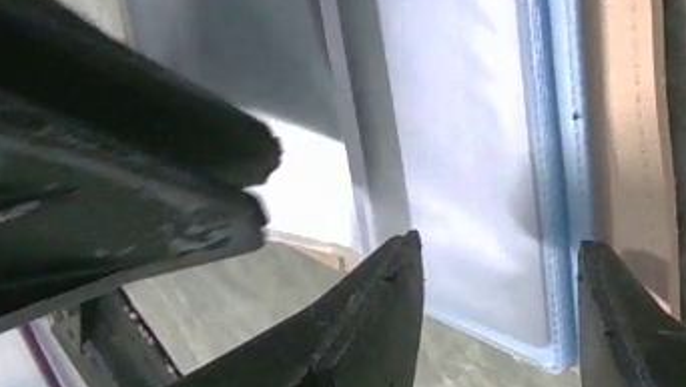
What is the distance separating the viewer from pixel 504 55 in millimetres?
143

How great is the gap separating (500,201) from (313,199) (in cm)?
6.9

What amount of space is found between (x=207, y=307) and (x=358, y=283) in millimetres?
232

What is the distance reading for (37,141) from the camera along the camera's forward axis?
0.169 meters

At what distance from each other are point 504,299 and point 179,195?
0.216ft

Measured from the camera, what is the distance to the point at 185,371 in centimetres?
39.8

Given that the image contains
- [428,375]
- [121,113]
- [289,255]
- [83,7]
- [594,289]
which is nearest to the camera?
[594,289]

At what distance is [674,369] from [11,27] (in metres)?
0.151

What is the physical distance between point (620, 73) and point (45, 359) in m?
0.524

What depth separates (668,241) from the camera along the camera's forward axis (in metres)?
0.139

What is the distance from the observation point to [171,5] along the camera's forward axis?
0.778 ft

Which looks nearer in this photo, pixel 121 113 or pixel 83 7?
pixel 121 113

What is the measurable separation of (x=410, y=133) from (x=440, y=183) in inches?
0.46

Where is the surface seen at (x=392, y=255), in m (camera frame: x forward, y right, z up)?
(0.134, 0.008, -0.009)

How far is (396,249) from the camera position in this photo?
0.136 meters

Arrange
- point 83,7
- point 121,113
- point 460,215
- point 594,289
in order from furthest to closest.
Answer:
point 83,7
point 121,113
point 460,215
point 594,289

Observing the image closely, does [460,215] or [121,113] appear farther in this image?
[121,113]

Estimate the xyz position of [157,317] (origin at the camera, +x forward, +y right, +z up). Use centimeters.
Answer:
(40.0, -7.6, -5.3)

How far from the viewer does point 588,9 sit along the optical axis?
13.3cm

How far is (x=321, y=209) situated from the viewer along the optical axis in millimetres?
217

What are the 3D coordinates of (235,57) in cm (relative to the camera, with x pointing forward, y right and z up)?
(22.2, -2.5, 3.4)

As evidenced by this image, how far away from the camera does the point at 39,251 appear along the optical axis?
186mm

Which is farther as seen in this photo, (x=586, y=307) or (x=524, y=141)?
(x=524, y=141)
